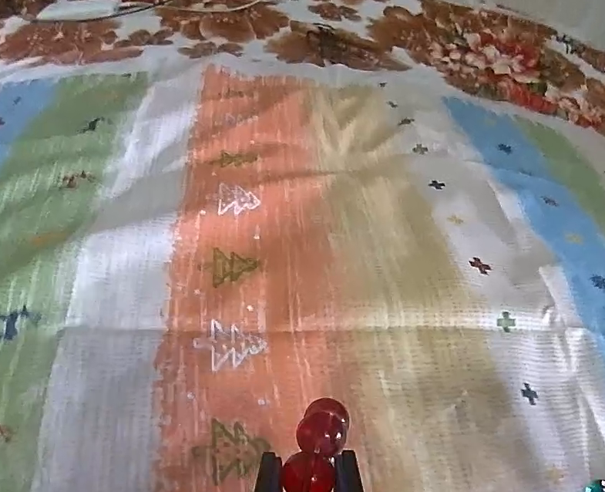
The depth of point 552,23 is 91.0 centimetres.
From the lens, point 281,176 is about 40.9 centimetres away.
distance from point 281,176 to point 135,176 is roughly 12.5 centimetres
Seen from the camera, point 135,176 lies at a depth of 38.6 centimetres.
